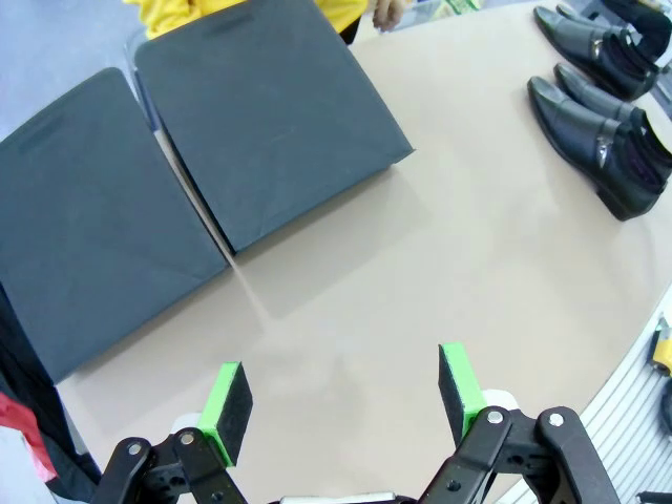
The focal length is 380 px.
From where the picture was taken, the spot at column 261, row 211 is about 34.5cm away.
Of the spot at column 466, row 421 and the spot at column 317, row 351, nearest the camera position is the spot at column 466, row 421.
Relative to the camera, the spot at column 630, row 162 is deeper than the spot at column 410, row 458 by 6.7cm.
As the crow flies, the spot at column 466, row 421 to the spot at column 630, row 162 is 53.9cm.
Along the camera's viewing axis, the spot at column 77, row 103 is 29.9cm out.
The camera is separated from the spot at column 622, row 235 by 47.6cm.
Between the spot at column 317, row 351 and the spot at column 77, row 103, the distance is 35.8cm.
